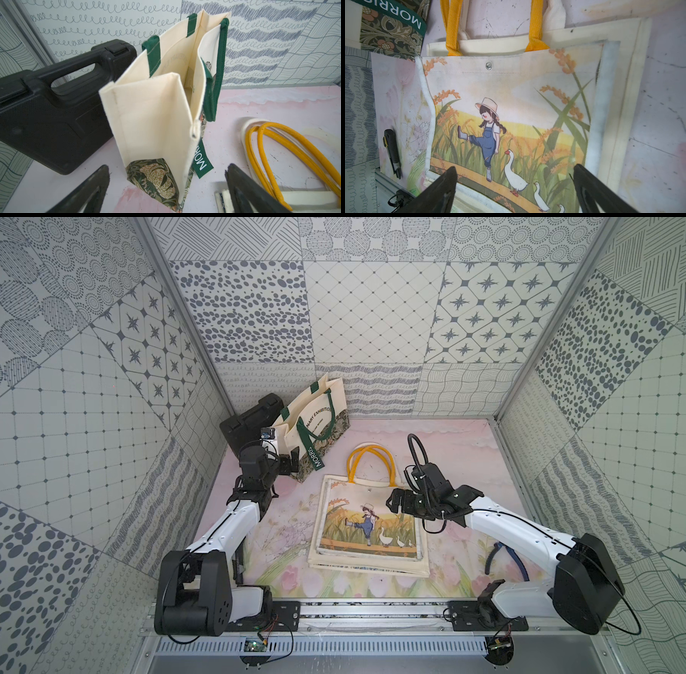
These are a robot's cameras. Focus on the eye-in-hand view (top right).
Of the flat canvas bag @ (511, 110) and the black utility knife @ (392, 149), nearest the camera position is the flat canvas bag.
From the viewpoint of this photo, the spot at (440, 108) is 259 mm away.
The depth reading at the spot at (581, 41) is 142 mm.
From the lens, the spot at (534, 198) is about 176 mm away.
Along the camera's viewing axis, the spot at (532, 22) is 147 mm out.
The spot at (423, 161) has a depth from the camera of 337 mm.
